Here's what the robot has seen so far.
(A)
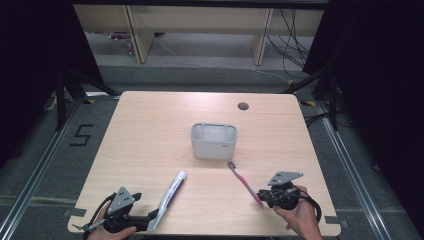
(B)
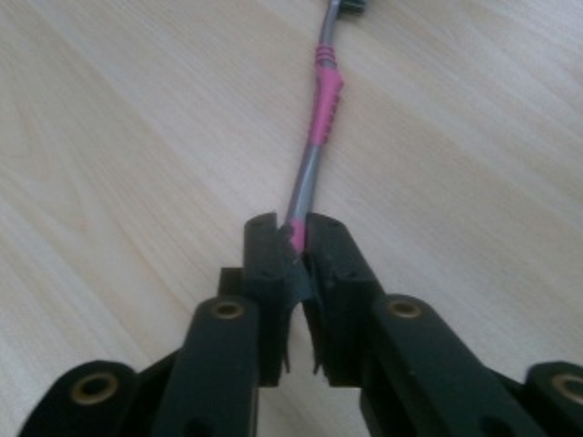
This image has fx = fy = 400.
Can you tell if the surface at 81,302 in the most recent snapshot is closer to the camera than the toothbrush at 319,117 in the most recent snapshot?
Yep
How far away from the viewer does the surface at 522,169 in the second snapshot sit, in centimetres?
16.1 cm, roughly.
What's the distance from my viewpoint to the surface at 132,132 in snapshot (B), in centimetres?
16.3 cm or so.
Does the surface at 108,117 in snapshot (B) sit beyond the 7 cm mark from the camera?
Yep
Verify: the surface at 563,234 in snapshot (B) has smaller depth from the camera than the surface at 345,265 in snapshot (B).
Nope
